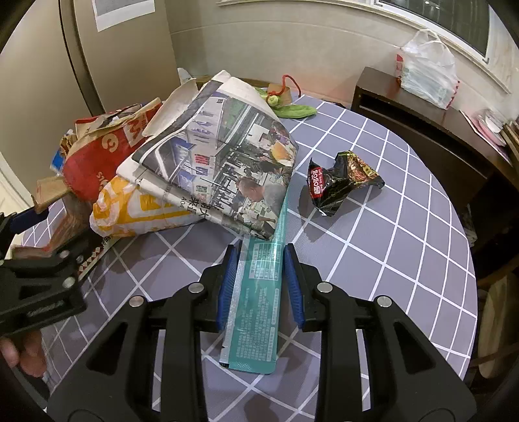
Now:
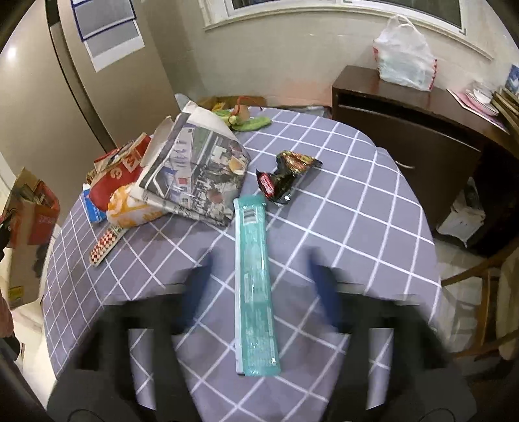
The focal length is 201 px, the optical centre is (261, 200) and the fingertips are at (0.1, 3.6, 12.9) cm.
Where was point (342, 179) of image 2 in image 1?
[405, 200]
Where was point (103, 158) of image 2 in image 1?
[92, 120]
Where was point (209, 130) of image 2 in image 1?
[246, 104]
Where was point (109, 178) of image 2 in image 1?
[99, 148]
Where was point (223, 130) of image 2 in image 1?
[264, 107]
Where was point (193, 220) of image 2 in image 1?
[212, 224]
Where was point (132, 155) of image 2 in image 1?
[139, 121]
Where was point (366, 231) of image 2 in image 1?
[433, 265]
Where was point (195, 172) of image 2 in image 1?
[223, 151]
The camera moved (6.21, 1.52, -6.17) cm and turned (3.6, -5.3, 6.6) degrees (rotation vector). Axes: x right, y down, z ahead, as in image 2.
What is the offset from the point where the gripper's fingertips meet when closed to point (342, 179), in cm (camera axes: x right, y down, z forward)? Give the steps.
In image 1: (405, 200)
Lens distortion: too large to triangulate
Estimated depth ≈ 19.7 cm
Right of the camera ≈ 8.5 cm
Down from the camera ≈ -2.2 cm
Offset = (right, down, depth) - fingertips = (8.5, -2.2, 19.7) - (0.1, 3.6, 12.9) = (8.4, -5.8, 6.8) cm
Is that point where the fingertips would close? no
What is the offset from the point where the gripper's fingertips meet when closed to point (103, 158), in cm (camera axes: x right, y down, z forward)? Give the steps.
In image 1: (92, 120)
Lens distortion: too large to triangulate
Estimated depth ≈ 20.3 cm
Right of the camera ≈ -21.1 cm
Down from the camera ≈ -5.6 cm
Offset = (right, down, depth) - fingertips = (-21.1, -5.6, 20.3) - (0.1, 3.6, 12.9) = (-21.2, -9.2, 7.4) cm
Is that point where the fingertips would close? no
